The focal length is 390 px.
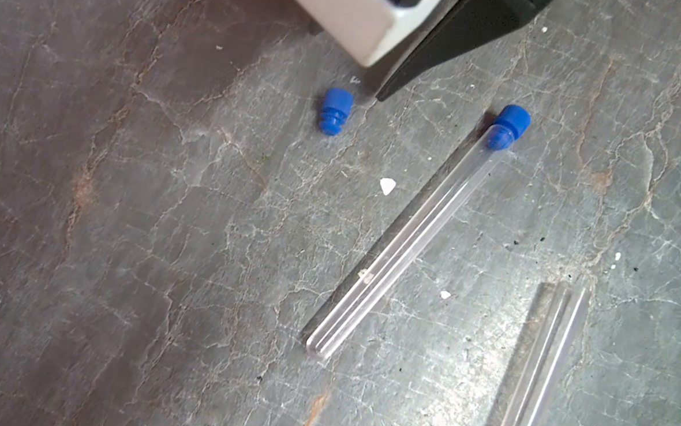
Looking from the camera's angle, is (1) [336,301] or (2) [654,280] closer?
(1) [336,301]

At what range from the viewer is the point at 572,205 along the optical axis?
0.237 metres

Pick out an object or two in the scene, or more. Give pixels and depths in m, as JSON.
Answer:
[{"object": "uncapped test tube", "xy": [520, 407], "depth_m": 0.210}]

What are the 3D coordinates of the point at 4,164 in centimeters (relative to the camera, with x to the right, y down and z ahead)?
(-18.9, -2.6, 19.8)

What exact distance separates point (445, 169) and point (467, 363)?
99 millimetres

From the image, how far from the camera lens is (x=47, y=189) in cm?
19.9

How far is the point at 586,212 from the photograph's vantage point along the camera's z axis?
237 millimetres

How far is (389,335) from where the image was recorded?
20.9 cm

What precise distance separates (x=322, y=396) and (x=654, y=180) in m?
0.215

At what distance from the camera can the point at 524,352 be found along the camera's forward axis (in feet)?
0.710

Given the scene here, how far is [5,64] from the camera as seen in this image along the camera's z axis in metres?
0.209

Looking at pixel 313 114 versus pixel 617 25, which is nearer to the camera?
pixel 313 114

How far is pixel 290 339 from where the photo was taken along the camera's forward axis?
0.201 meters

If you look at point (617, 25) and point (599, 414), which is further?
point (617, 25)

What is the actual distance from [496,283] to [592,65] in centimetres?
13.2

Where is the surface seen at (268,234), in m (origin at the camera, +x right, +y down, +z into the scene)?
(-0.041, 0.011, 0.211)

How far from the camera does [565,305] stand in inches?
8.82

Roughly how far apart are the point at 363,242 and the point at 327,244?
0.020 meters
